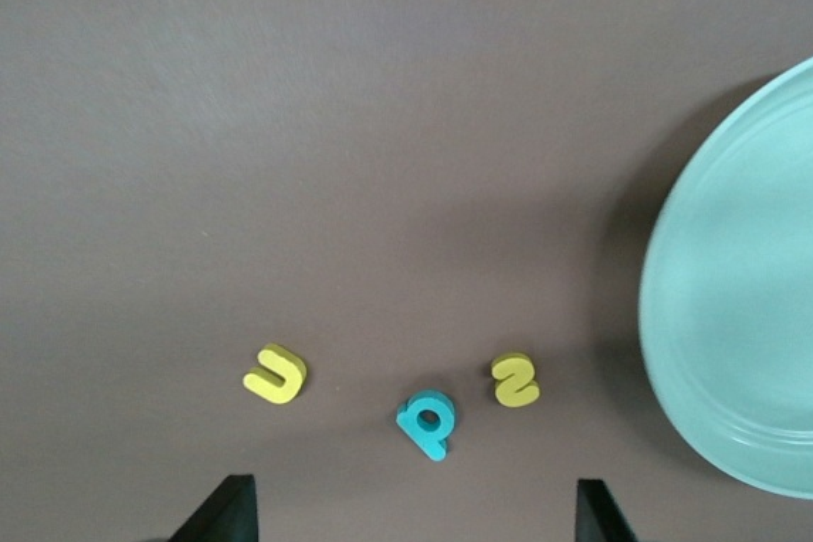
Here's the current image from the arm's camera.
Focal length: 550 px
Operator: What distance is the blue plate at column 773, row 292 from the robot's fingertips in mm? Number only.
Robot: 184
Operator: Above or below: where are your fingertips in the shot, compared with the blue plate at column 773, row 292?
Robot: below
